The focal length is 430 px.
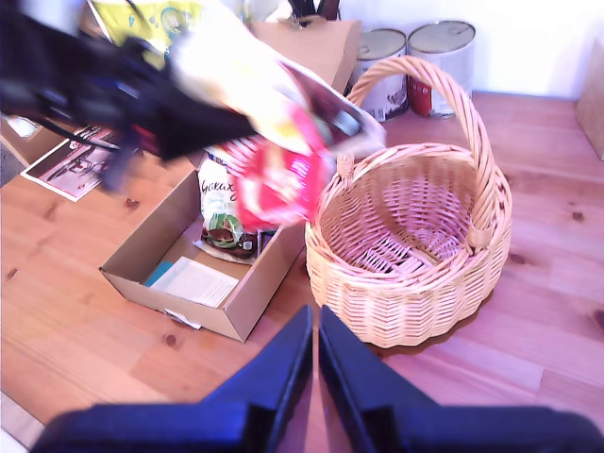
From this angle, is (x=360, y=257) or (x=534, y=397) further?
(x=360, y=257)

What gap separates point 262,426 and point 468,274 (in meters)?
0.354

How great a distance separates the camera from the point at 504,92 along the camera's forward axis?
0.730m

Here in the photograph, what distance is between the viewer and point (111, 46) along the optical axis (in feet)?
0.969

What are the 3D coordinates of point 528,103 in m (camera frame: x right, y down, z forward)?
(0.356, -0.204, 0.696)

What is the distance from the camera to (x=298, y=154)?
31.7 centimetres

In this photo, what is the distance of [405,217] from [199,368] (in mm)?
305

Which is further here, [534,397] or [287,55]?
[287,55]

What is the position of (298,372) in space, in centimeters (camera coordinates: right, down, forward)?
(-0.2, 3.2, 9.4)

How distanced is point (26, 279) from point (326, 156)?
1.868ft

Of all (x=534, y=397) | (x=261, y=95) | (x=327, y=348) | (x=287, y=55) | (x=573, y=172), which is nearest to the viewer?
(x=327, y=348)

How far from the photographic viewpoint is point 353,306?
0.403 meters

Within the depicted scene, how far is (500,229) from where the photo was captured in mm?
387

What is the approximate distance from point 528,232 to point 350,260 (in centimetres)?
21.8

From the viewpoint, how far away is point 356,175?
47.0 centimetres

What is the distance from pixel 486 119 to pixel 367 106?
7.56 inches

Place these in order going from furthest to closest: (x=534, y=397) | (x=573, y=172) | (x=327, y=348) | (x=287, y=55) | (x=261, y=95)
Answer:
(x=287, y=55) → (x=573, y=172) → (x=534, y=397) → (x=261, y=95) → (x=327, y=348)

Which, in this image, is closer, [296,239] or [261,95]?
[261,95]

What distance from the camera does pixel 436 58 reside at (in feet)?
2.104

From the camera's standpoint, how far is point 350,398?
0.081 m

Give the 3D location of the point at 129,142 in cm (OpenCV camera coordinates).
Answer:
(-12.4, -6.0, 29.7)

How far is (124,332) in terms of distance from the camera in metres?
0.545

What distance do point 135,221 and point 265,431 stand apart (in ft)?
2.268
